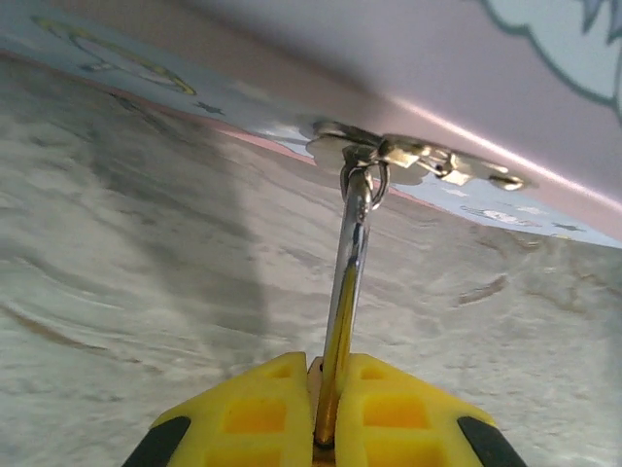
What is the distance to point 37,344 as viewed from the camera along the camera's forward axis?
88 millimetres

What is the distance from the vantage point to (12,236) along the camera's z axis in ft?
0.272

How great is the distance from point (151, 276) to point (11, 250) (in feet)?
0.097

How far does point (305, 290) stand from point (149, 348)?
0.147ft

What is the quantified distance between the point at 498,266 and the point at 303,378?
3.88 inches

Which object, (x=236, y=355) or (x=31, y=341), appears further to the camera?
(x=236, y=355)

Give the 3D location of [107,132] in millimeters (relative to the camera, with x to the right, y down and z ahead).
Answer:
(-48, -23, 87)

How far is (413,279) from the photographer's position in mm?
128

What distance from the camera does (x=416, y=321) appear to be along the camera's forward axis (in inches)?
5.18

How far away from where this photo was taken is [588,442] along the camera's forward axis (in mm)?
187

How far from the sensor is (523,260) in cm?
14.8

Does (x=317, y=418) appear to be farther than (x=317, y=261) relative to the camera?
No

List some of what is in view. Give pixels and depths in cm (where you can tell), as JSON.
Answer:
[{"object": "shiny clasp", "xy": [418, 161]}, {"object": "gray table", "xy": [118, 244], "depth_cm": 9.2}, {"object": "padlock", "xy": [349, 282]}, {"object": "Cinnamoroll tin", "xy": [466, 58]}]

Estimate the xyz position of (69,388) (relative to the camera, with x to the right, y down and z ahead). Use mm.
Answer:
(-60, 38, 92)

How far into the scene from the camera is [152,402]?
0.101 metres

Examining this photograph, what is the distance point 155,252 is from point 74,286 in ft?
0.064

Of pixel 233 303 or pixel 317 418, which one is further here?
pixel 233 303

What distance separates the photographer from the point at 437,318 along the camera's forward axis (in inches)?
5.33
